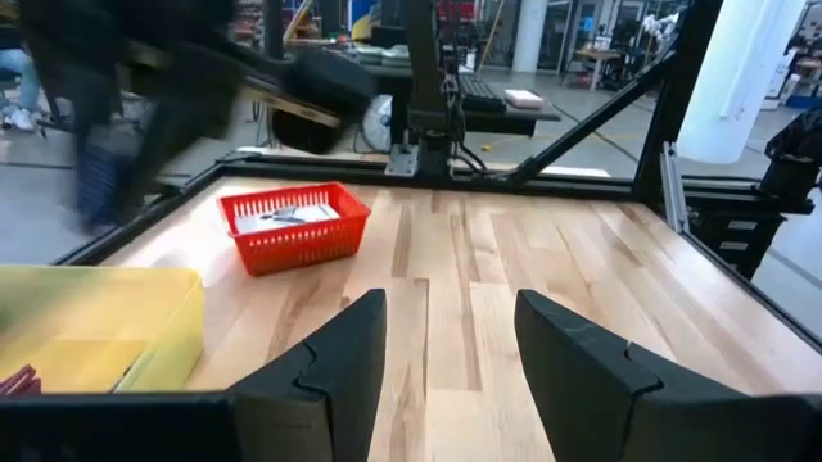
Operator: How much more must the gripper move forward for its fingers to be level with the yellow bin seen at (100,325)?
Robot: 200 millimeters
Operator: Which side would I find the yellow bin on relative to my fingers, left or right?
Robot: Left
